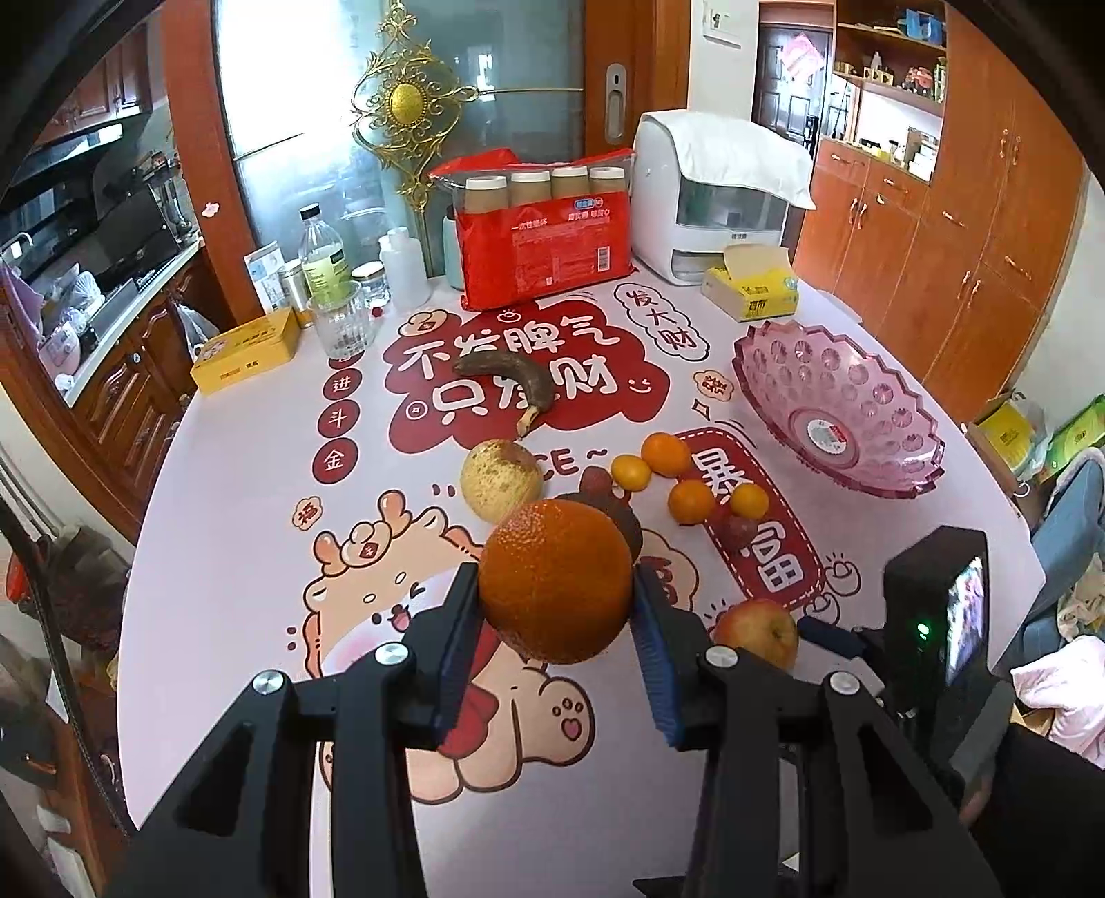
the yellow tissue box near (x=262, y=344) depth: 50 cm.
the small orange near (x=665, y=453) width estimate: 5 cm.
the red package/the small orange near (x=665, y=453) farther from lens: The red package.
